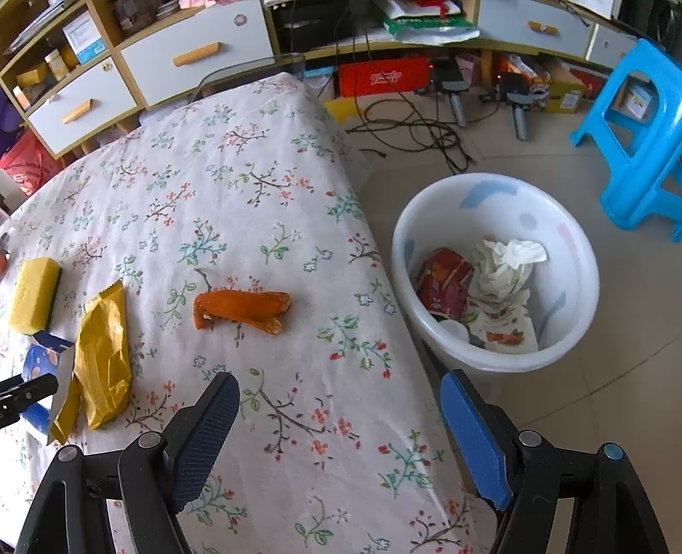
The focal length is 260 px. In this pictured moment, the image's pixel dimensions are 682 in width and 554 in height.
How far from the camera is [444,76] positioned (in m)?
0.62

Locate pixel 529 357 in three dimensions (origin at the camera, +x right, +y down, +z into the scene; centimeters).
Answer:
(13.2, 5.0, 17.4)

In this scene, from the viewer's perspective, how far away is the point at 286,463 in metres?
0.15

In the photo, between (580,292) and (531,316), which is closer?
(580,292)

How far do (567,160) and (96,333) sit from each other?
1.05m

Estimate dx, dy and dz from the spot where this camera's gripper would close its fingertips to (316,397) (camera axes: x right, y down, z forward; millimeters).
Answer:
(-15, 28, 34)

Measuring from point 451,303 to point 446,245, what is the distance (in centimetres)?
6.2

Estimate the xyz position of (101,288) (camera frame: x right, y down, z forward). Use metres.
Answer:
(-0.224, 0.003, 0.216)

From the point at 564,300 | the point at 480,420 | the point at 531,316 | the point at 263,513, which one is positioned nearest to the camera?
the point at 480,420

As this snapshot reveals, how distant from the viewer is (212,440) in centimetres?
6.7

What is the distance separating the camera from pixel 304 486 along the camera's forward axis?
14.1 centimetres

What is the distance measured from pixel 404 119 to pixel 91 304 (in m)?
0.79

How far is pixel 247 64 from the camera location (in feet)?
1.83

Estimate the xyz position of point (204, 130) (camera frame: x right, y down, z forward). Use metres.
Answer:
(-0.162, -0.186, 0.298)

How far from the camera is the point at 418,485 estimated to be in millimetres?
135

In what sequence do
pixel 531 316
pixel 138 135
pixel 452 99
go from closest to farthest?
1. pixel 531 316
2. pixel 138 135
3. pixel 452 99

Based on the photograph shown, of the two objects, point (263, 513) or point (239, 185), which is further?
point (239, 185)

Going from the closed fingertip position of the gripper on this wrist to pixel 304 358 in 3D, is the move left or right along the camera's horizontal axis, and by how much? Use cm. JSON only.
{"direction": "left", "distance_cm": 2.2}

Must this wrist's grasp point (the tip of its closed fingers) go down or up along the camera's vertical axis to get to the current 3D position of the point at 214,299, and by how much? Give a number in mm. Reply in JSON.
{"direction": "up", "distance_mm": 28}

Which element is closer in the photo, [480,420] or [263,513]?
[480,420]

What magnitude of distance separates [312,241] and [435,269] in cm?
14.4

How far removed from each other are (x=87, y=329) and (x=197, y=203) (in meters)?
0.15

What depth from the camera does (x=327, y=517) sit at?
0.13m

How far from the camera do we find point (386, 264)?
230 millimetres

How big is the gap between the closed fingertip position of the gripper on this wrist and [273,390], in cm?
6.2

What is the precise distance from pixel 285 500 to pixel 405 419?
3.31 inches

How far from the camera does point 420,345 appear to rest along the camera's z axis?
0.675 feet
